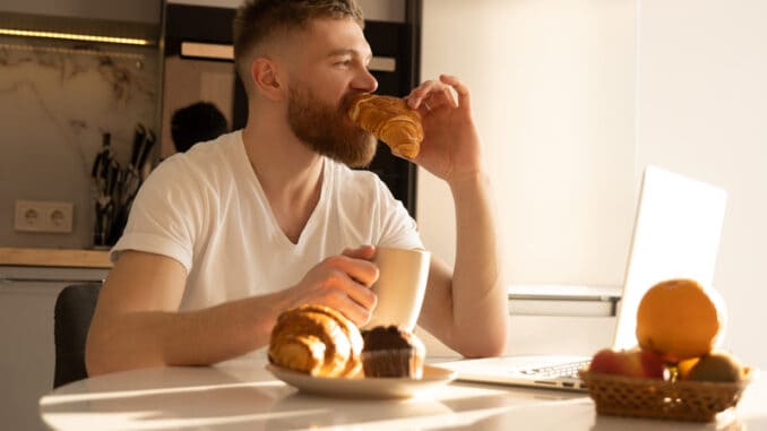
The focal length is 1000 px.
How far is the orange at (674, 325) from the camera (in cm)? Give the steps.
Edges: (635, 323), (724, 323)
Physical span ≈ 8.0 cm
Span in pixels = 724 − 635 = 89 px
Depth = focal length × physical span ÷ span in pixels = 1000 × 8.0 ÷ 89 = 89.9 cm
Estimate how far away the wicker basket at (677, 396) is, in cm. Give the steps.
Edges: (580, 376), (753, 377)
Physical span ≈ 15.8 cm
Span in pixels = √((753 − 580)² + (377 − 376)²) = 173 px
Depth = focal length × physical span ÷ span in pixels = 1000 × 15.8 ÷ 173 = 91.3 cm
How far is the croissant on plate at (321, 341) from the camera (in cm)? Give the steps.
Edges: (268, 344), (364, 344)
Physical span ≈ 9.1 cm
Span in pixels = 364 − 268 = 96 px
Depth = focal length × physical span ÷ span in pixels = 1000 × 9.1 ÷ 96 = 94.8 cm
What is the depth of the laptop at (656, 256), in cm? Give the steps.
Edges: (507, 384), (722, 189)
Physical span ≈ 36.6 cm
Span in pixels = √((722 − 507)² + (384 − 189)²) = 290 px
Depth = focal length × physical span ÷ span in pixels = 1000 × 36.6 ÷ 290 = 126.2 cm
